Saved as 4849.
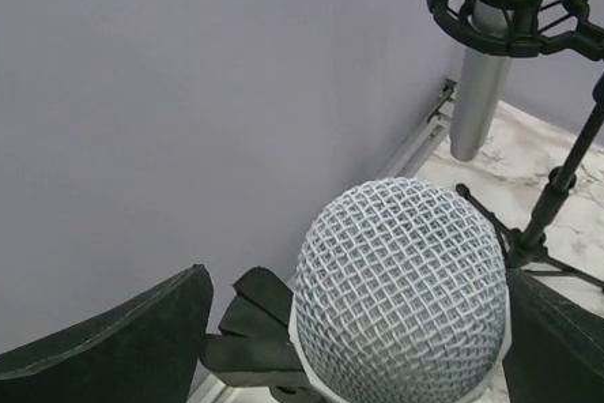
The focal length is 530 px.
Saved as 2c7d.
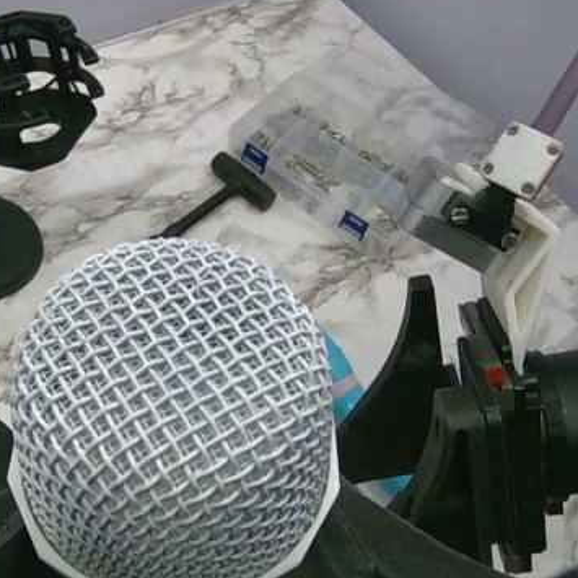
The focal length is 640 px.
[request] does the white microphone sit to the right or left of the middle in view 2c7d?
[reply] left
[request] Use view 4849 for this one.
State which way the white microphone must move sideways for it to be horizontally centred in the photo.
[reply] left
